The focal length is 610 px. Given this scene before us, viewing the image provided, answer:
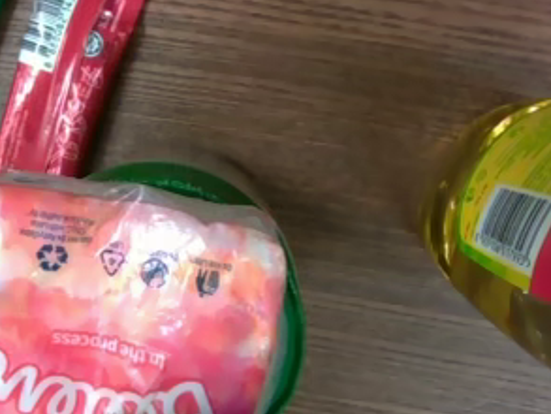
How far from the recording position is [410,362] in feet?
0.70

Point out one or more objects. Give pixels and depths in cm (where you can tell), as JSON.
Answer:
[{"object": "green round tub", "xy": [288, 335]}, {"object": "thin red stick", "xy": [70, 63], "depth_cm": 18.2}, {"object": "pink pouch", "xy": [100, 371], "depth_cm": 9.2}]

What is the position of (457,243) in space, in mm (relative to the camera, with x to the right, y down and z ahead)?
(48, 10, 173)

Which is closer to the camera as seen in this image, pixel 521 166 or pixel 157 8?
pixel 521 166

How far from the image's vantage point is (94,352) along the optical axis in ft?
0.30

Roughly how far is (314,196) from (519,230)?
0.242 ft

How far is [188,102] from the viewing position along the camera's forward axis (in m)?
0.20

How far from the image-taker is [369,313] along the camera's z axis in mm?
210

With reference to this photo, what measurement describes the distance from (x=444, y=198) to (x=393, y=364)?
6.1cm

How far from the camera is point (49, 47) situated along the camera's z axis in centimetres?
18.1

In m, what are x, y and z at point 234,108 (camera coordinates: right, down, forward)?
(-0.014, -0.031, 0.197)

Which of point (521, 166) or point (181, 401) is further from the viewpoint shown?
point (521, 166)

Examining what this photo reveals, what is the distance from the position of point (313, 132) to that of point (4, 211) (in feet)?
0.41

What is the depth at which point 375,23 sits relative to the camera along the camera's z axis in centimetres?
19.6

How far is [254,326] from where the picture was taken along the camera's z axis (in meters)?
0.09

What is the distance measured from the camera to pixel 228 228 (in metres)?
0.09

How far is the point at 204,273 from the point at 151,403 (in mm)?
22

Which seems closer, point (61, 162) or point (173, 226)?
point (173, 226)
